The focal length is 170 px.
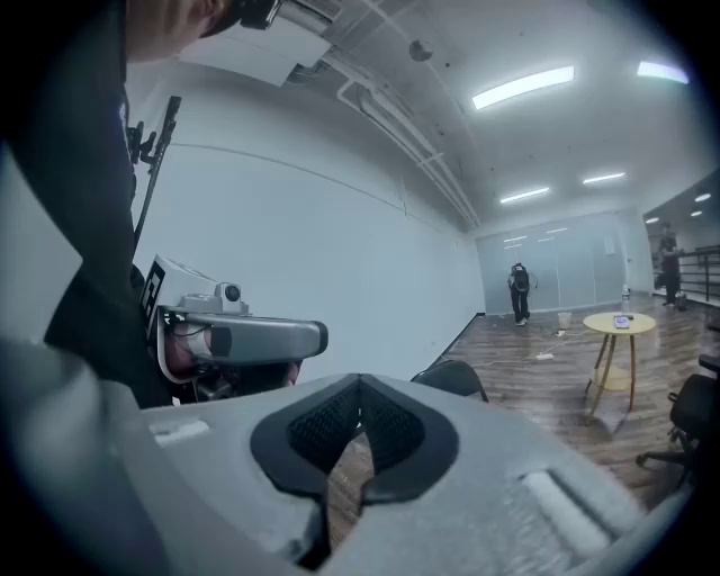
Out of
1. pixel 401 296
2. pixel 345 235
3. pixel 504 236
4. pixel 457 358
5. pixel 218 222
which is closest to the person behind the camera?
pixel 218 222

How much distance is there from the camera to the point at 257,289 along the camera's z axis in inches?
32.75

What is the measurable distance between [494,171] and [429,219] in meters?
2.522

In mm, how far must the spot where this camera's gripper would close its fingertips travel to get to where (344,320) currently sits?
1119

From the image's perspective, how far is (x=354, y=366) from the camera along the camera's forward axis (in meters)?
1.218

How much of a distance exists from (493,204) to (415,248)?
397.3 centimetres

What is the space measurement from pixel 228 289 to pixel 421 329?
6.710 feet

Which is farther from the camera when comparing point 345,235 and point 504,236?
point 504,236

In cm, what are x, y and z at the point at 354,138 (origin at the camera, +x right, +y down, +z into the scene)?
(-7.6, -162.6, 149.8)

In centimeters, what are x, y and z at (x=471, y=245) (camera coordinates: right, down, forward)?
(321.5, -123.9, 439.1)

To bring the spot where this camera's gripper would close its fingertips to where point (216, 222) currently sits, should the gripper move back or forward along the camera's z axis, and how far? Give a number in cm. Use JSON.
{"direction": "forward", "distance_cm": 58.8}

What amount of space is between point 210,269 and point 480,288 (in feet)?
18.032

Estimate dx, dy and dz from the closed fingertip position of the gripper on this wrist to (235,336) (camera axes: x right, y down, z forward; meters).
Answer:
(-0.066, -0.025, -0.023)

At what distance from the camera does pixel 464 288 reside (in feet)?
11.400

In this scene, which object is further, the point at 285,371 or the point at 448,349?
the point at 448,349

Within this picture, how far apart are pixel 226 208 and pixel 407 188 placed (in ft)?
7.205

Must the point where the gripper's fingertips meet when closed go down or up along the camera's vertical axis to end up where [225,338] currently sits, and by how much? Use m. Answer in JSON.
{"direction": "up", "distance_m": 0.024}

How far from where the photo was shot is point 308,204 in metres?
1.083

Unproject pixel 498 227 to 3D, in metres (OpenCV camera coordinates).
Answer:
(3.803, -1.677, 3.821)

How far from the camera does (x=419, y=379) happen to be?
606mm

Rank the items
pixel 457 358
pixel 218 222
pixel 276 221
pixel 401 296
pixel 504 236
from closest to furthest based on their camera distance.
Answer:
pixel 218 222 < pixel 276 221 < pixel 401 296 < pixel 457 358 < pixel 504 236

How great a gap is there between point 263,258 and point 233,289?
2.789ft

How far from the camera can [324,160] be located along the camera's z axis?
120.0 cm

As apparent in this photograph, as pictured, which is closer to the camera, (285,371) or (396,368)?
(285,371)

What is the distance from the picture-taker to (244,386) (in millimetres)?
112

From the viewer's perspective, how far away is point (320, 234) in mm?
1133

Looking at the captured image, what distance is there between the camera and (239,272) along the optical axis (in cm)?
77.3
